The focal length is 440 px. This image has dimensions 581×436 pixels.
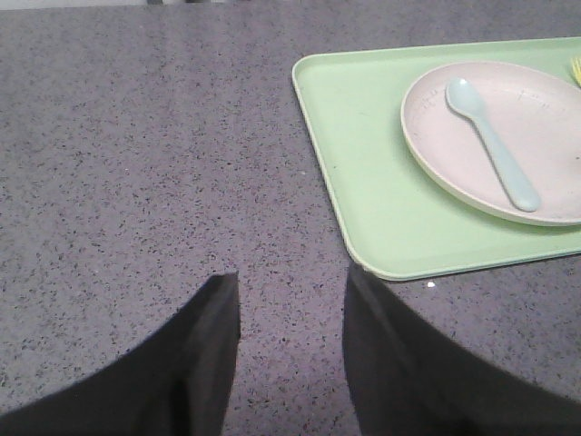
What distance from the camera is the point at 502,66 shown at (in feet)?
1.45

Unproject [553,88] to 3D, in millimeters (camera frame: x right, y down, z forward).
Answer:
(251, -104, 430)

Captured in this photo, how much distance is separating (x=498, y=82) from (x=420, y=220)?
19.7 centimetres

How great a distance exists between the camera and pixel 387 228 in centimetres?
34.0

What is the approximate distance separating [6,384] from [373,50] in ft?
1.45

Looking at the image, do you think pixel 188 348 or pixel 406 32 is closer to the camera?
pixel 188 348

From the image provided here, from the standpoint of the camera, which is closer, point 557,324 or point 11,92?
point 557,324

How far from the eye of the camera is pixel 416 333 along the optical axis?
3.27 inches

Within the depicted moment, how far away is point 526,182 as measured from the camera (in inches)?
14.32

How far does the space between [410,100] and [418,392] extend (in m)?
0.37

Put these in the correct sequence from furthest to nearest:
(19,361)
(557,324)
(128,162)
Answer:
(128,162), (557,324), (19,361)

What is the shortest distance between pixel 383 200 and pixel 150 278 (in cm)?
18.6

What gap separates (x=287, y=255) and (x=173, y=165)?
12.8cm

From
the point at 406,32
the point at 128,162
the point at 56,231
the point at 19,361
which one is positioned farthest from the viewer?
the point at 406,32

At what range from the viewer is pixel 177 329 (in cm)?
8.6

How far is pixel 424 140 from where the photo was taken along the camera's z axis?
399 mm

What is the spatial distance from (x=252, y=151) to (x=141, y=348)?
1.038ft

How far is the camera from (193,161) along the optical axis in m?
0.38

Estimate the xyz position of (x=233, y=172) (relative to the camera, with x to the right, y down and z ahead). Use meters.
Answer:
(-0.048, -0.021, 0.371)

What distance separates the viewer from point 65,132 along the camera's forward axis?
15.41 inches

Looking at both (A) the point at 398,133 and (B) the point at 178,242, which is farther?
(A) the point at 398,133

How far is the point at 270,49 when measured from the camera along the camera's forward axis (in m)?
0.49

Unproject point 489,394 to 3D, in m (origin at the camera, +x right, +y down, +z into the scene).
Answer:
(0.028, 0.028, 0.064)
